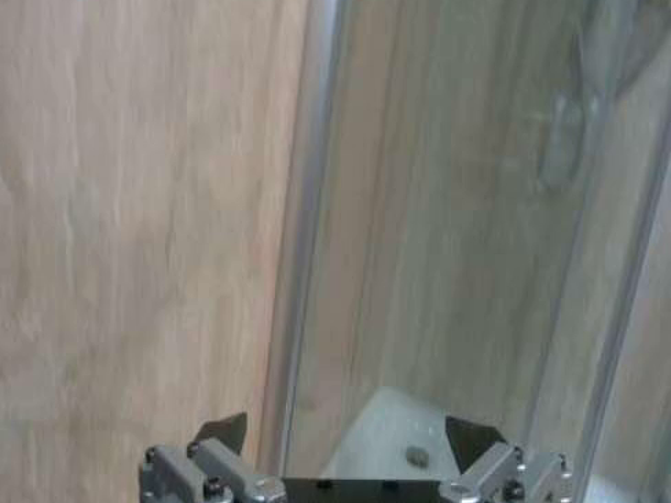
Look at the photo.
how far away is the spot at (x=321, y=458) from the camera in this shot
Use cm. Depth: 70.7 cm.
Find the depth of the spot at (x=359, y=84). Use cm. Close to 66.6 cm.
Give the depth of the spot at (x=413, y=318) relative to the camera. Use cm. I'd say 66.4 cm.
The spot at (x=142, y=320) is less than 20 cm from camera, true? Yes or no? no
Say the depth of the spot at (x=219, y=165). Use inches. 19.8 in.
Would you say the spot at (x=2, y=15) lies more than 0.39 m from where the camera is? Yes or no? no
